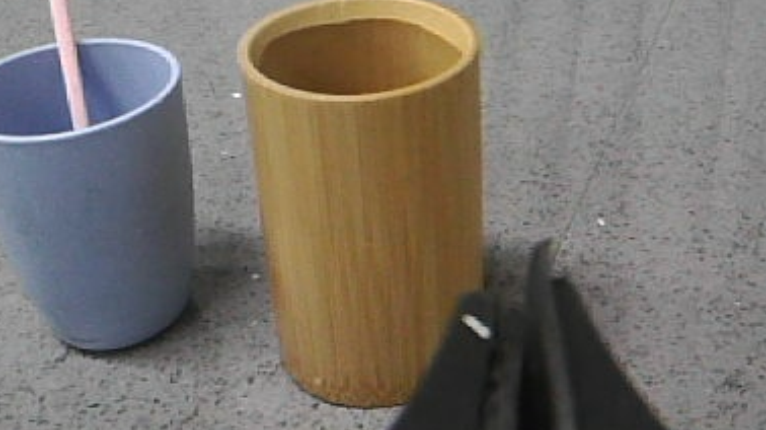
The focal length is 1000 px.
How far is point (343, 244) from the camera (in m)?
0.332
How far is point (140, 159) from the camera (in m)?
0.358
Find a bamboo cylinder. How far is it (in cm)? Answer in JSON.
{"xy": [359, 80], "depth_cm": 38.4}
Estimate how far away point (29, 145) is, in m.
0.334
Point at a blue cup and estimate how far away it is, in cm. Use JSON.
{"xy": [90, 205], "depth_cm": 35.2}
